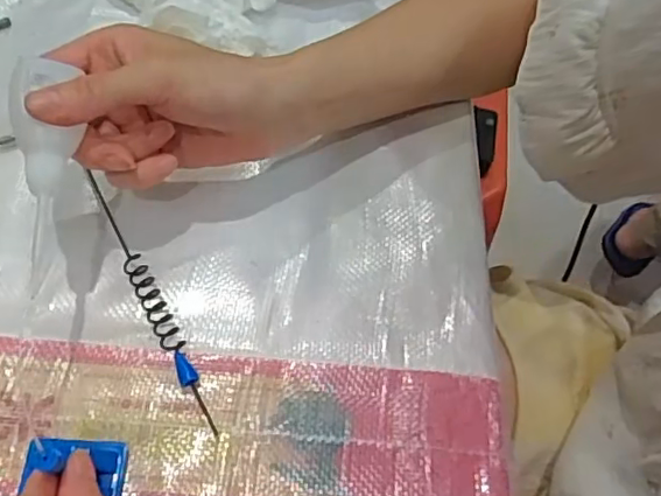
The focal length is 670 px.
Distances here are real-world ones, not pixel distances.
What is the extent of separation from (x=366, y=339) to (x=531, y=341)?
16.5cm

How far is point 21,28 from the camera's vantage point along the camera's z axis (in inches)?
17.28

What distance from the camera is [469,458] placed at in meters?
0.33

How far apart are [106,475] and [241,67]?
201mm

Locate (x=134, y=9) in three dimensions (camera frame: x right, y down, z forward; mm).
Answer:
(-137, -166, 457)

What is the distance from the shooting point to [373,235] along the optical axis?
1.279 ft

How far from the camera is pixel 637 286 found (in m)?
1.34

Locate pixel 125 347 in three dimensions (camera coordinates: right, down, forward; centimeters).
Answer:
(-10.3, 4.9, 33.3)

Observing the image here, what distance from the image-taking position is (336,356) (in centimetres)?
34.5

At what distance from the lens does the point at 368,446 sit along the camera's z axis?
1.057 ft

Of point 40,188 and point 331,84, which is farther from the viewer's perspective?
point 331,84

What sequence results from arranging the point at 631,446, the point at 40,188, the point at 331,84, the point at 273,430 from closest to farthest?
the point at 40,188 < the point at 273,430 < the point at 331,84 < the point at 631,446

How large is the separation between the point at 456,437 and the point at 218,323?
5.07 inches

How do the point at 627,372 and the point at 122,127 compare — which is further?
the point at 627,372

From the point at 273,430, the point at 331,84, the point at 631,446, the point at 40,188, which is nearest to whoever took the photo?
the point at 40,188

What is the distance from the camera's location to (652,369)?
0.40 m

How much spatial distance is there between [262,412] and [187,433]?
0.04 meters

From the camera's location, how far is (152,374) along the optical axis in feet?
1.07

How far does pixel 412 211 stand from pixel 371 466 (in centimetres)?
14.8

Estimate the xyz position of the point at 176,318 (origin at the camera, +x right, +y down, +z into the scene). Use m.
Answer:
(-0.079, 0.036, 0.343)

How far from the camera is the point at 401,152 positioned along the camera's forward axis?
1.386 ft

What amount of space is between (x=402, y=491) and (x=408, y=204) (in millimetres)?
161
